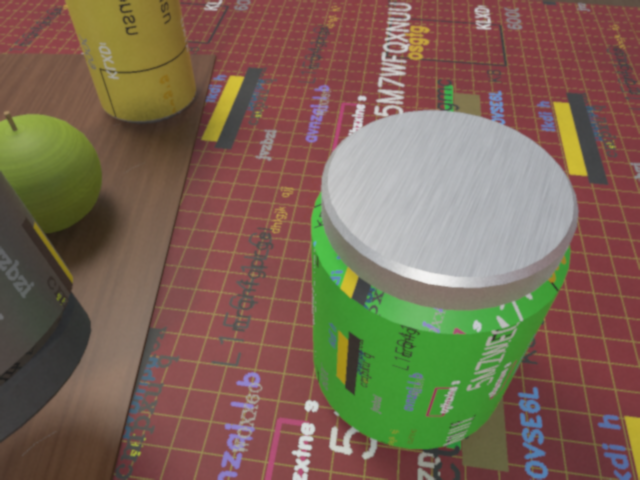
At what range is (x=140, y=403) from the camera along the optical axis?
248 millimetres

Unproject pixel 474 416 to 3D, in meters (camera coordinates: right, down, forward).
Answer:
(0.060, 0.068, 0.215)

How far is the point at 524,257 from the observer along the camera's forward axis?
0.512 feet

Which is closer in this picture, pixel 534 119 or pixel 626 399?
pixel 626 399

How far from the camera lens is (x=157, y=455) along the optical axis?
0.233 meters

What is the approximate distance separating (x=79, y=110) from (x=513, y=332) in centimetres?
33.7

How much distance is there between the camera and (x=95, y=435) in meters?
0.235

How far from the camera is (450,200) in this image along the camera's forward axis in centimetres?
17.1

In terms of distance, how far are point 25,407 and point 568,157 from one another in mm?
331

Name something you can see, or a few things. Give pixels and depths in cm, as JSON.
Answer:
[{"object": "jar", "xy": [433, 271], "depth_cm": 15.3}]

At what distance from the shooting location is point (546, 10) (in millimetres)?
492

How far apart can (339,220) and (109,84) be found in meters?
0.252

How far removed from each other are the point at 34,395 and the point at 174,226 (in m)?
0.163

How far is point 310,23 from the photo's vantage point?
1.564 ft

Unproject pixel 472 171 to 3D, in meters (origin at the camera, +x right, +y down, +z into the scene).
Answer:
(0.049, -0.022, 0.180)

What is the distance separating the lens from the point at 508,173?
179 millimetres

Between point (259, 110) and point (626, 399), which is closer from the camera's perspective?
point (626, 399)

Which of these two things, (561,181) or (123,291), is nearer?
(561,181)
